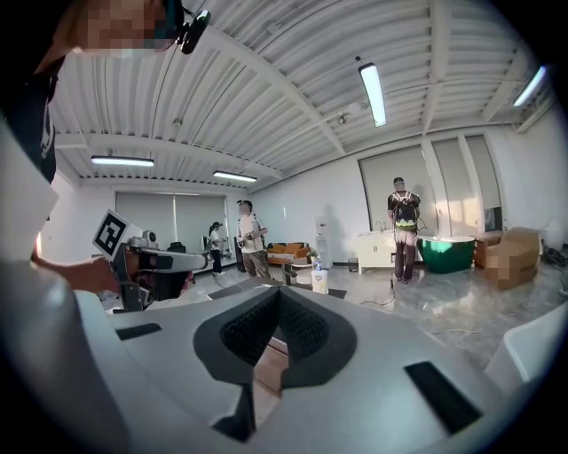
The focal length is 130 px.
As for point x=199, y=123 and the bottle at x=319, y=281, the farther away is point x=199, y=123.
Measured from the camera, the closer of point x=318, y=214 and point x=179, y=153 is point x=179, y=153.
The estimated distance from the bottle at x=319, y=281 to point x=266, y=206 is 417 cm.
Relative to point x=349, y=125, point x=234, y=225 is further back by 272 cm.
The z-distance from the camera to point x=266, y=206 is 470 cm.
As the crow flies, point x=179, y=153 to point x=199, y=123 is 73 cm.
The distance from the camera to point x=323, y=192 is 343 cm.
